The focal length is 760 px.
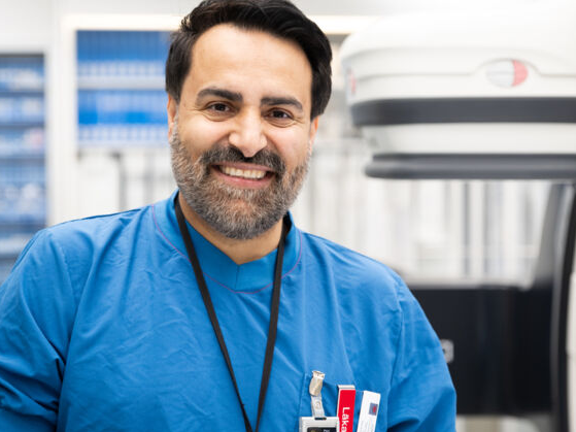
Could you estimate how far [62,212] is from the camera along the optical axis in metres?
4.15

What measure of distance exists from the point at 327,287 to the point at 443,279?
0.77m

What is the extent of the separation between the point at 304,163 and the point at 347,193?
2816mm

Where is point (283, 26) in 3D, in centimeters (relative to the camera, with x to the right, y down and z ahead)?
(-1, -29, 118)

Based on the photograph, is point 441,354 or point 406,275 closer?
point 441,354

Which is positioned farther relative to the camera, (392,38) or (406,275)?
(406,275)

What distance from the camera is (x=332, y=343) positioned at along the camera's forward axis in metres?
1.23

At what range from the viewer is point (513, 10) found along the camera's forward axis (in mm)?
1191

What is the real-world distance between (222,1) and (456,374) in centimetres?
112

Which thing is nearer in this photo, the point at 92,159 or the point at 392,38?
the point at 392,38

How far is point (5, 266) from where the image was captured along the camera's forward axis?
456 cm

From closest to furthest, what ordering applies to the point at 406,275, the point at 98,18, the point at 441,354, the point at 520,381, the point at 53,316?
the point at 53,316 → the point at 441,354 → the point at 520,381 → the point at 406,275 → the point at 98,18

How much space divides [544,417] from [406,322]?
2.10 ft

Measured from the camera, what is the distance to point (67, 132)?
4.09m

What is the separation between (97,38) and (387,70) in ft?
11.3

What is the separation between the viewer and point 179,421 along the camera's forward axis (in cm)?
109

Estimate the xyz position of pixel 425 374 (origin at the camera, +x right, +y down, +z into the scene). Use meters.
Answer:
(0.24, 0.28, 1.30)

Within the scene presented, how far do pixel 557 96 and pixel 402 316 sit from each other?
450 mm

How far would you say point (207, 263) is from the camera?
1222mm

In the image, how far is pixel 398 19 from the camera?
1225 millimetres

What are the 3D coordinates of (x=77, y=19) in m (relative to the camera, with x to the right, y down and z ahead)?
(-1.13, -1.06, 4.12)

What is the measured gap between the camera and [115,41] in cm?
433

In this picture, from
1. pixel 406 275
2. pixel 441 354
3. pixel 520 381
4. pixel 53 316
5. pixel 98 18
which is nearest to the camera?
pixel 53 316
